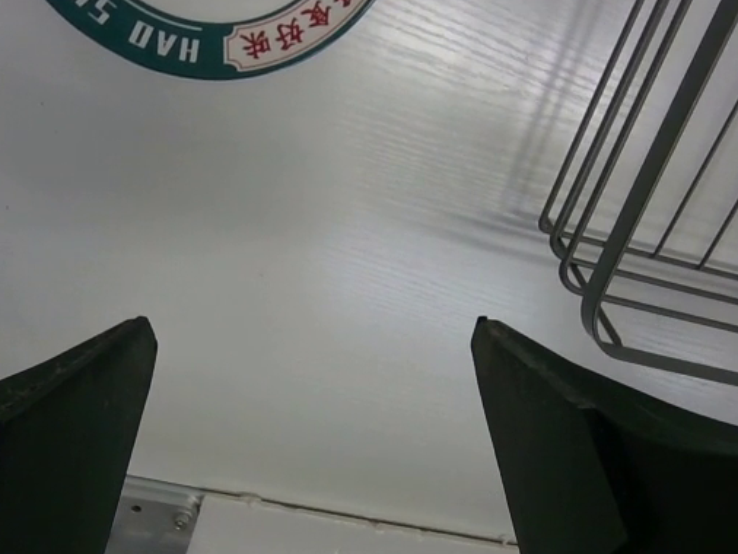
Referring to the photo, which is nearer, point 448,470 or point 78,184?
point 78,184

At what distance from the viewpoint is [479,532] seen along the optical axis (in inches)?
17.20

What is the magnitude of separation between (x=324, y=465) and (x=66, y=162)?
0.247m

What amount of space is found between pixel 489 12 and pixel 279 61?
0.103 meters

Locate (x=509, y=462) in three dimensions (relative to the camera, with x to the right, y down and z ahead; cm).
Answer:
(2.9, 3.9, 12.1)

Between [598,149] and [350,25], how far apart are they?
14.2cm

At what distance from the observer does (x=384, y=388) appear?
1.195 ft

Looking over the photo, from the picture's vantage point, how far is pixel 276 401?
0.358 metres

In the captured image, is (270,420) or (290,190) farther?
(270,420)

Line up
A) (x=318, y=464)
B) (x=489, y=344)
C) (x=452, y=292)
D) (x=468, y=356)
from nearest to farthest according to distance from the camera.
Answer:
1. (x=489, y=344)
2. (x=452, y=292)
3. (x=468, y=356)
4. (x=318, y=464)

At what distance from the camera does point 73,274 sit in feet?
0.996

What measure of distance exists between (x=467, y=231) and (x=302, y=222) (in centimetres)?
9.2

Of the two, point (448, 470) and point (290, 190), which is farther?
point (448, 470)

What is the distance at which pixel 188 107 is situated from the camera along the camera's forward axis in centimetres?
27.2

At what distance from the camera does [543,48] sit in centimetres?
28.2

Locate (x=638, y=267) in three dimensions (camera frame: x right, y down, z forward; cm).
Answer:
(15.8, -0.6, 34.5)

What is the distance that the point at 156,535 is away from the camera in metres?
0.366

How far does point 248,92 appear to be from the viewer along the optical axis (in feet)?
0.896

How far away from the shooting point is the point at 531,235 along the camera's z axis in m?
0.329

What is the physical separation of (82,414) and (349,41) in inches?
8.63

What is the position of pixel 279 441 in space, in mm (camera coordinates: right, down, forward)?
(-59, 107, 373)

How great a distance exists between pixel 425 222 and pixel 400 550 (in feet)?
0.839

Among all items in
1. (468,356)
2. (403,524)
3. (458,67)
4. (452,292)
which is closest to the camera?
(458,67)
